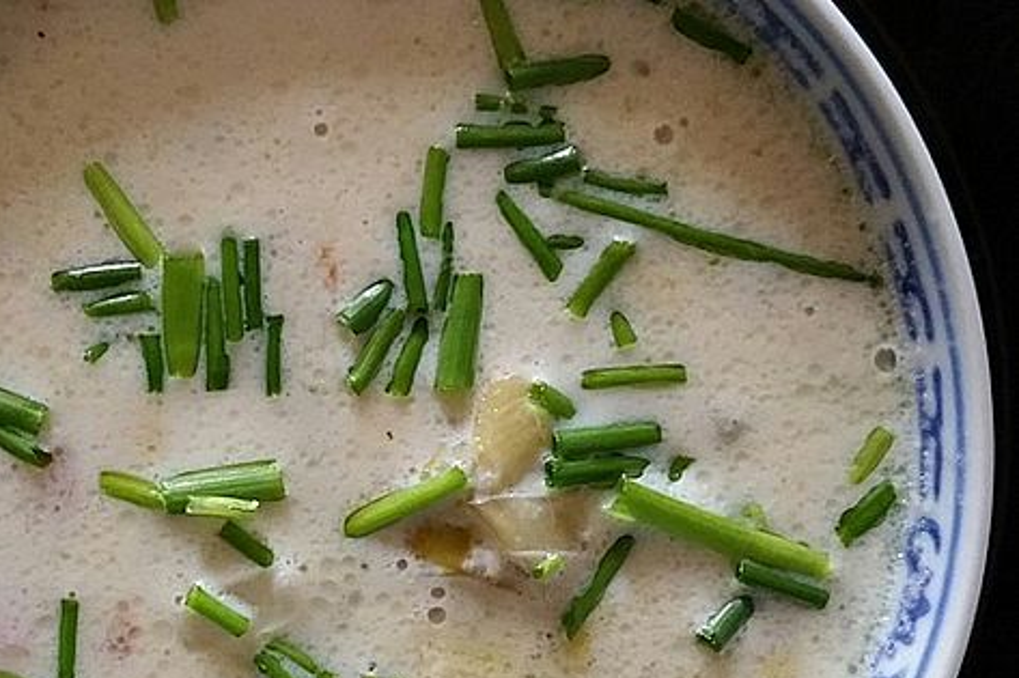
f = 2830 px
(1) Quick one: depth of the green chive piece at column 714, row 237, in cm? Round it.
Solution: 30 centimetres or so.
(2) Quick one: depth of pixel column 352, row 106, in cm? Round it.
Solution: 29 centimetres or so.
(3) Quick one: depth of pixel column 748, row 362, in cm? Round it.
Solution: 30 centimetres or so.
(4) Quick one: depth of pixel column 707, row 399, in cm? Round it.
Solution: 30 centimetres or so.
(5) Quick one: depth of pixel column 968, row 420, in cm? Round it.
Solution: 30 centimetres or so.
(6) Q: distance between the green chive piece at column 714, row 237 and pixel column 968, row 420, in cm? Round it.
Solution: Around 3 centimetres.
